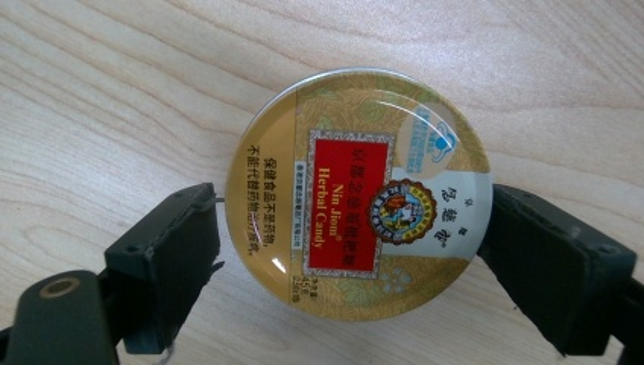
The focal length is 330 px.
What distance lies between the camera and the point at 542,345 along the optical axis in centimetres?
12.6

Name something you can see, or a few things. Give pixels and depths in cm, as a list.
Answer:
- tin [357,195]: 8.5 cm

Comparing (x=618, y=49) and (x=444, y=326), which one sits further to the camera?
(x=444, y=326)

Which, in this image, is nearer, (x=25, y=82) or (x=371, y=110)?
(x=371, y=110)

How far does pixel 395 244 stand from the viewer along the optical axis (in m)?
0.089

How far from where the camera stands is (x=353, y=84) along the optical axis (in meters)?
0.076

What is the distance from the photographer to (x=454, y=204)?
0.085m

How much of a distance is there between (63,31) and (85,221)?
0.060 m

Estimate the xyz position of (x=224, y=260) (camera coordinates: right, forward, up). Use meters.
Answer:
(-0.035, 0.117, -0.028)

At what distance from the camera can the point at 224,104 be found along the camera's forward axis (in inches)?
3.97

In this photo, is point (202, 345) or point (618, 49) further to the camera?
point (202, 345)

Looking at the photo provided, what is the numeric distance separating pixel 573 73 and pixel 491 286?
0.074 m

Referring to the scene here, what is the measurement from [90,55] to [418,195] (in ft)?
0.337

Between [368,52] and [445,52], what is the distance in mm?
22

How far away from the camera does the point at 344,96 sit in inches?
3.04

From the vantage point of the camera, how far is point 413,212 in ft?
0.282

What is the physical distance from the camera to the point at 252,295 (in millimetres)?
121

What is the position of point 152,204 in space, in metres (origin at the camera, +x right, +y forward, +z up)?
(-0.057, 0.111, -0.008)
